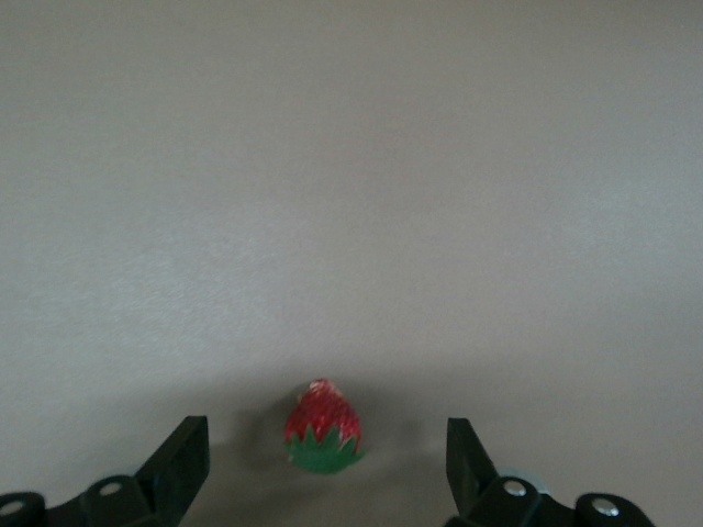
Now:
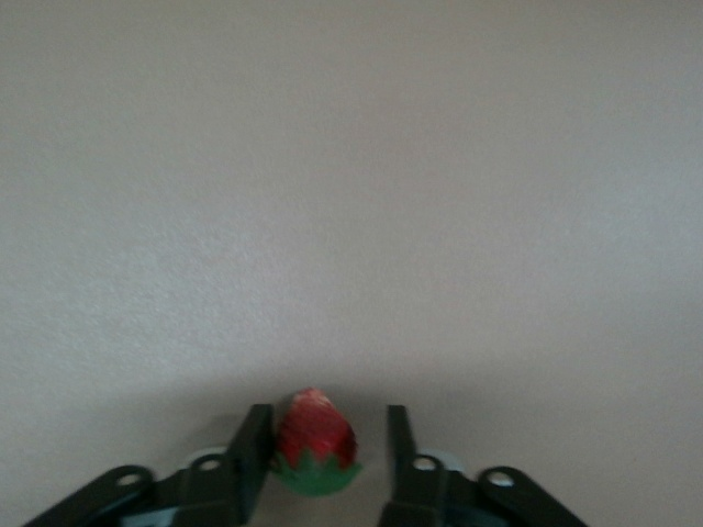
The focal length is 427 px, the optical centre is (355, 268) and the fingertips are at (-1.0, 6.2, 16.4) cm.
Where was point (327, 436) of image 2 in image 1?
[339, 419]
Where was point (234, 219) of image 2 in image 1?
[242, 224]
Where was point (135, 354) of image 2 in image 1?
[154, 347]
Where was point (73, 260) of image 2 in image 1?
[96, 263]
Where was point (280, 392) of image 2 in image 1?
[284, 383]
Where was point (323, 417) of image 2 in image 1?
[336, 403]
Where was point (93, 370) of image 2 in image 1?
[116, 361]
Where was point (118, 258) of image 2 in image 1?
[137, 261]
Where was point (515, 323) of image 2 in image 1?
[499, 321]
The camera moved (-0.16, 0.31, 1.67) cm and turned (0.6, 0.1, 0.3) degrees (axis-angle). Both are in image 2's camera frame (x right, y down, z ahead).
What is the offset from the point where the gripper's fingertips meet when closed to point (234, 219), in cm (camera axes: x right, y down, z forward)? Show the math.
Match in image 1: (242, 224)
Lens distortion: small, but there's too little parallax to triangulate reliably
Depth: about 17.6 cm
Right of the camera = (x - centre x) * depth / focal length = (234 - 355) * 17.6 / 427 = -5.0 cm
Down from the camera = (y - centre y) * depth / focal length = (219 - 268) * 17.6 / 427 = -2.0 cm
From the fingertips = (right, down, depth) - fingertips = (-5.0, -2.0, 17.6) - (-1.0, 6.2, 16.4) = (-4.0, -8.2, 1.2) cm
Between the fingers? no
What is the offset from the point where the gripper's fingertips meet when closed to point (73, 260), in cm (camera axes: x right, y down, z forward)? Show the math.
Match in image 1: (96, 263)
Lens distortion: small
Corrected for the turn = (96, 263) rotated by (-0.6, -0.1, -0.3) degrees = (95, 269)
Disparity in x = 95 - 73 = 22 px
Pixels from centre = 95 - 355 = -260 px
Depth = (focal length * move right - pixels from centre * move ahead) / disparity = (427 * (-0.16) - (-260) * 1.67) / 22 = (-68.32 - (-434.2)) / 22 = 365.88 / 22 = 16.6 cm
Right of the camera = (x - centre x) * depth / focal length = (73 - 355) * 16.6 / 427 = -11.0 cm
Down from the camera = (y - centre y) * depth / focal length = (260 - 268) * 16.6 / 427 = -0.3 cm
From the fingertips = (right, down, depth) - fingertips = (-11.0, -0.3, 16.6) - (-1.0, 6.2, 16.4) = (-10.0, -6.5, 0.2) cm
Between the fingers? no
